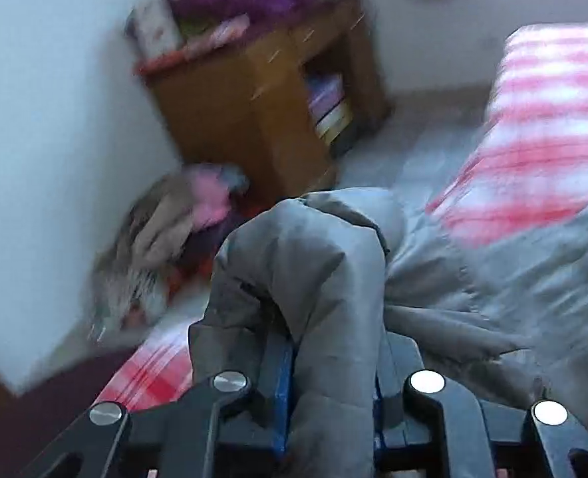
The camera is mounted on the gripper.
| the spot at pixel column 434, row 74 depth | 2.07 m |
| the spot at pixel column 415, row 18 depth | 1.91 m |
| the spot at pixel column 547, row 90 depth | 0.63 m |
